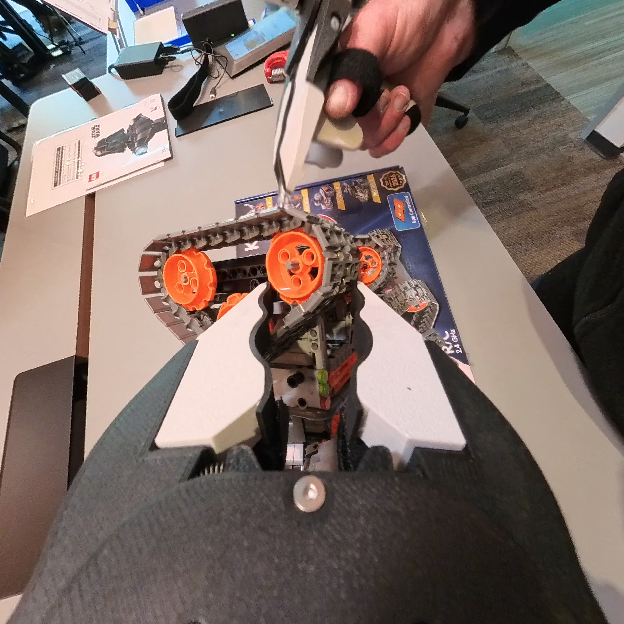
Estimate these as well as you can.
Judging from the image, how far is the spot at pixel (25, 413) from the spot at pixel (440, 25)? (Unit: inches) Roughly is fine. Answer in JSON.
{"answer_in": 24}

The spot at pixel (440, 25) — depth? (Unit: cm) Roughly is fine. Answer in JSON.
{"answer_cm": 19}

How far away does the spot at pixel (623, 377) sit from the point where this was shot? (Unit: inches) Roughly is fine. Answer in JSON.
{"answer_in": 9}

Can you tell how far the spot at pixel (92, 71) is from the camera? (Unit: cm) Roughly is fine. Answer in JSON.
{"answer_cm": 257}

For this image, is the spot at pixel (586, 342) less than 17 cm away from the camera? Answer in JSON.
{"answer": false}

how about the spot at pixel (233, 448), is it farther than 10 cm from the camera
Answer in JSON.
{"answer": false}

